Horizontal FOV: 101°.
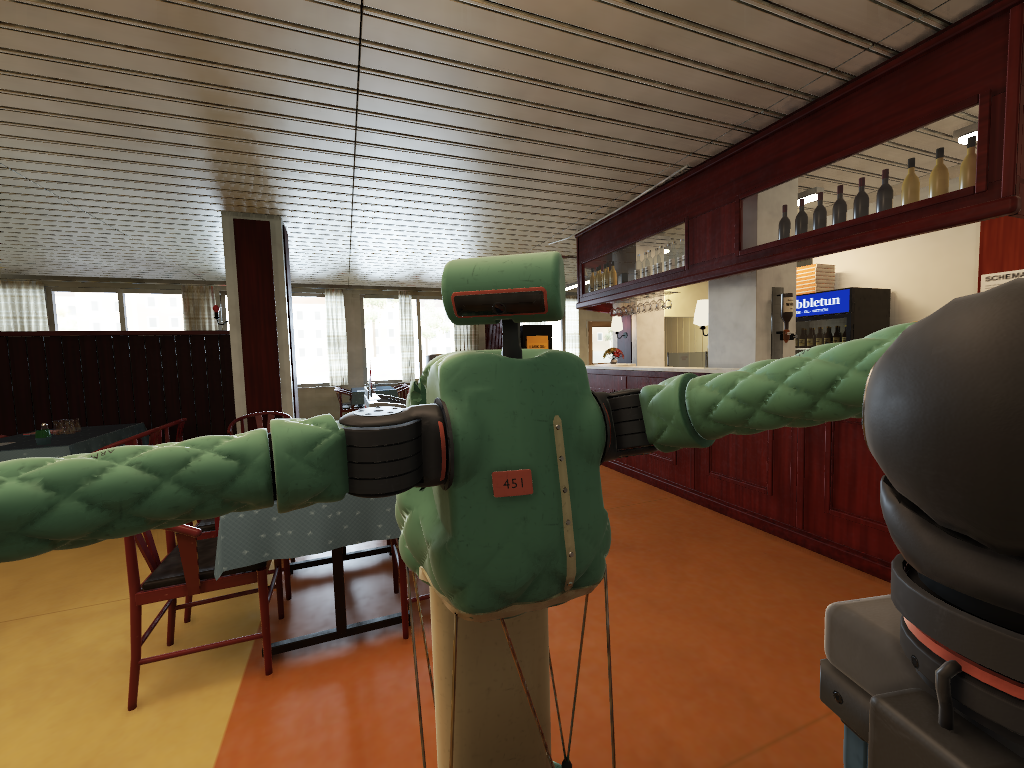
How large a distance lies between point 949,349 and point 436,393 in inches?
26.22

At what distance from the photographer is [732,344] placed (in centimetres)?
343.5

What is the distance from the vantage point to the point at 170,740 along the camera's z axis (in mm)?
1466

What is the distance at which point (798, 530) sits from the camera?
277.7 centimetres

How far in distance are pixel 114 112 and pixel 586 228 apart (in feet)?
13.18

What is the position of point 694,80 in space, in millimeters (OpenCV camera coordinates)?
(1016, -1689, 2363)

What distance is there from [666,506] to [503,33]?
335.4cm

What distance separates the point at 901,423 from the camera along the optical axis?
13.4 cm

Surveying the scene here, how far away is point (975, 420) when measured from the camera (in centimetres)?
11.5

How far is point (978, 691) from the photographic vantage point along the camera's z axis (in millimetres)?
126

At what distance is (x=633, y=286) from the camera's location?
4.23m

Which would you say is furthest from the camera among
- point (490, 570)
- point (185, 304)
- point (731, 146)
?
point (185, 304)

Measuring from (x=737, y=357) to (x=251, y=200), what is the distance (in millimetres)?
4494

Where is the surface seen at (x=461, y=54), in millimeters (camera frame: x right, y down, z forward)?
(-251, -1636, 2108)

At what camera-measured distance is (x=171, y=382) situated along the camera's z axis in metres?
4.25

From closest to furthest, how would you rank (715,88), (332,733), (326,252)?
(332,733) → (715,88) → (326,252)

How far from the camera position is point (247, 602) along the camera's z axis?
7.538 feet

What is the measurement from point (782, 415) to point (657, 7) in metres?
2.11

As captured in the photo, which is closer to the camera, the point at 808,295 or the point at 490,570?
the point at 490,570

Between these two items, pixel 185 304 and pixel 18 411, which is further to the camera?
pixel 185 304

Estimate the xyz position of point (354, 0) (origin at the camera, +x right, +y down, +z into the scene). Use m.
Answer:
(-0.658, -1.602, 1.773)

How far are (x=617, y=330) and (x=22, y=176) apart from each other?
5.76m

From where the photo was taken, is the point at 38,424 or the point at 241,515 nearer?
the point at 241,515
